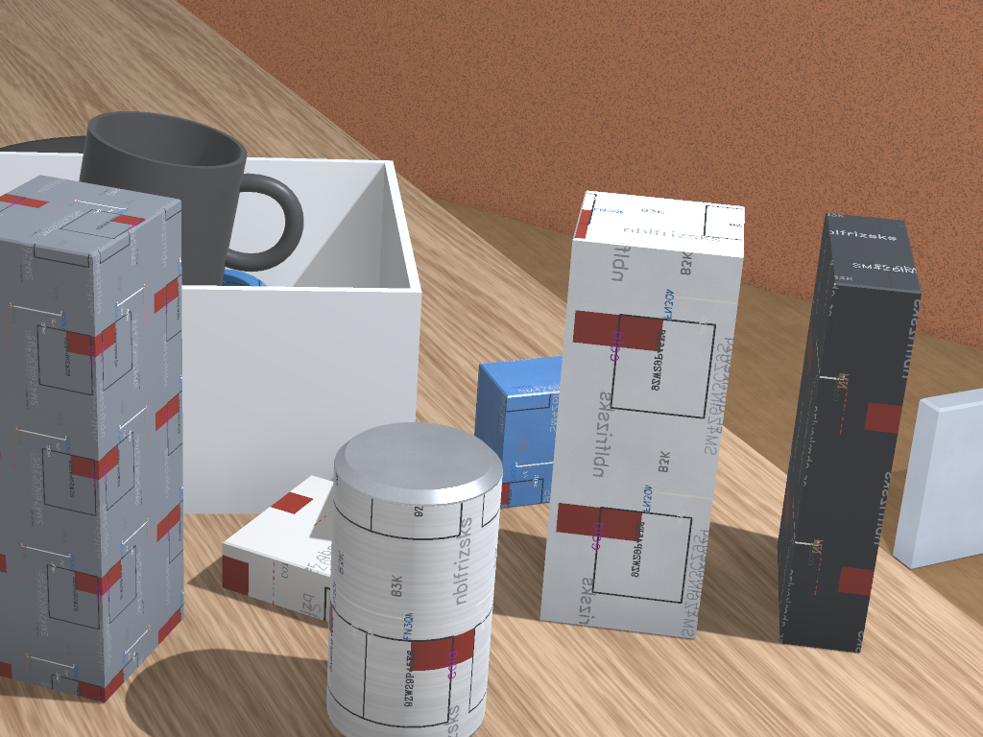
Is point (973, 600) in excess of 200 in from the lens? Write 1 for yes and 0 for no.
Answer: 0
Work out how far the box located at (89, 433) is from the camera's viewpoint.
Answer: 28.3 in
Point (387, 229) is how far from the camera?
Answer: 40.8 in
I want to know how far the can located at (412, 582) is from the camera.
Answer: 27.9 in
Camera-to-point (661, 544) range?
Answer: 32.4 in
